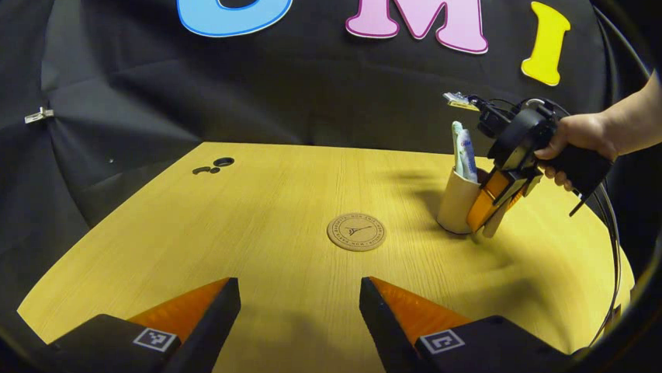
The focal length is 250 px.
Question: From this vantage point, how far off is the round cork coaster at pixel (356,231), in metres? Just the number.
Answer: 0.365

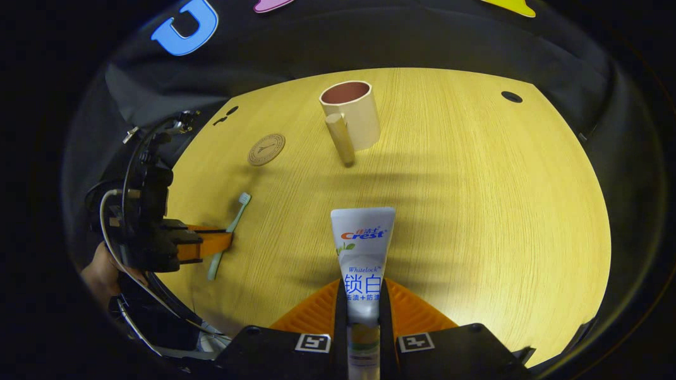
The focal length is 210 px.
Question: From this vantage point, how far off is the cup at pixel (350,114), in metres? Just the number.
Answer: 0.266

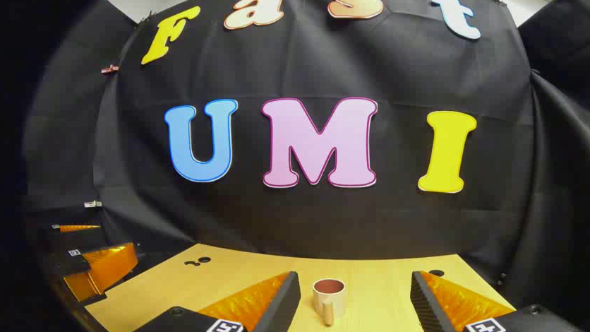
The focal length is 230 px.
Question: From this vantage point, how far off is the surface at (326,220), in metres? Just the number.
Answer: 0.754

